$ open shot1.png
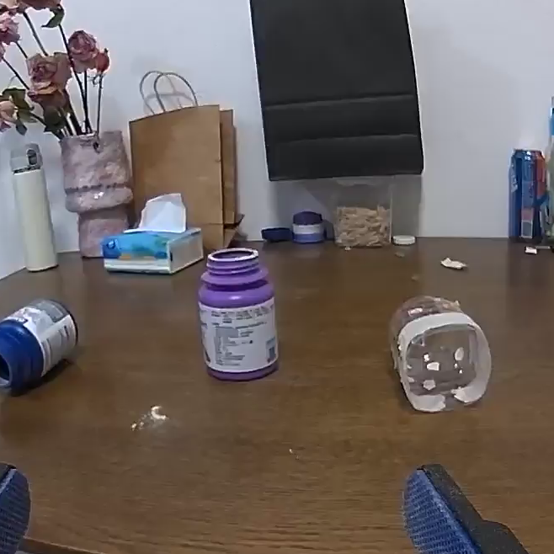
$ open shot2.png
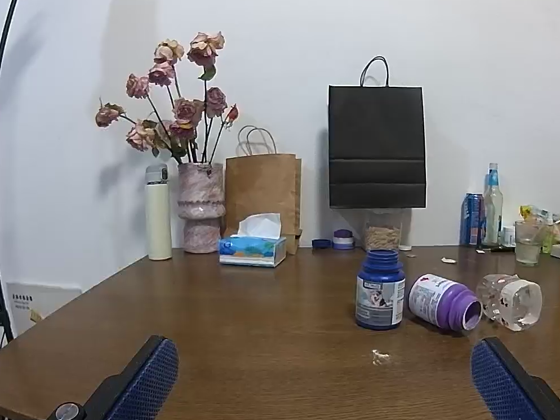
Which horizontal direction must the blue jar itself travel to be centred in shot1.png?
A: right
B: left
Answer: A
